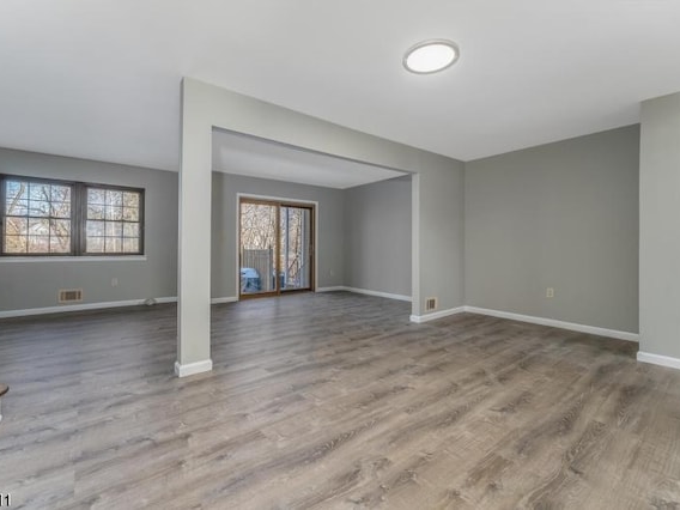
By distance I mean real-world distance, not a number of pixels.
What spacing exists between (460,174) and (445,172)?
0.40 m

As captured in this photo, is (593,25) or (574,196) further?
(574,196)

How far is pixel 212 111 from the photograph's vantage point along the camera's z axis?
9.14 ft

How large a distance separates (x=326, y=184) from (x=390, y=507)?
655 cm

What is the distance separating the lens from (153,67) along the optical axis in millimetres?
2557

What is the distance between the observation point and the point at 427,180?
4832 mm

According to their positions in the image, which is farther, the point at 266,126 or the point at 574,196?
the point at 574,196

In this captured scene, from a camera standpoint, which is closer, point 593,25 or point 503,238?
point 593,25

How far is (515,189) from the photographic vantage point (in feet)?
15.9

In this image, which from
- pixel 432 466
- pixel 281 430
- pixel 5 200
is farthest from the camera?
pixel 5 200

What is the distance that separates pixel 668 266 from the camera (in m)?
3.05

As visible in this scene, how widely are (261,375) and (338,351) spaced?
2.97 ft

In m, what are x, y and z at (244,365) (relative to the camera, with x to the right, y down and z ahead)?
(-0.85, 0.99, 2.93)

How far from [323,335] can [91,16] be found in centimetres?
339

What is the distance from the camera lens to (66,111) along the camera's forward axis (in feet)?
11.2

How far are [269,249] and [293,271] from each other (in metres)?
0.78

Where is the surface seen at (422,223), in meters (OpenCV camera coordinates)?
(1.17, -0.46, 4.76)

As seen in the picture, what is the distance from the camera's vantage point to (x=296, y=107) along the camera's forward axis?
323 centimetres

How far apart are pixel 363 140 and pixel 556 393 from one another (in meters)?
3.13

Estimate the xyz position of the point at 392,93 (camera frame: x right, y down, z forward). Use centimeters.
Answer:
(47, -146, 299)

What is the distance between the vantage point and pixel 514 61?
2498mm

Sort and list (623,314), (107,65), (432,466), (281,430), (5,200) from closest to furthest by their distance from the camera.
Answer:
(432,466), (281,430), (107,65), (623,314), (5,200)

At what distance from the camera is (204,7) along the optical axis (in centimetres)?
191
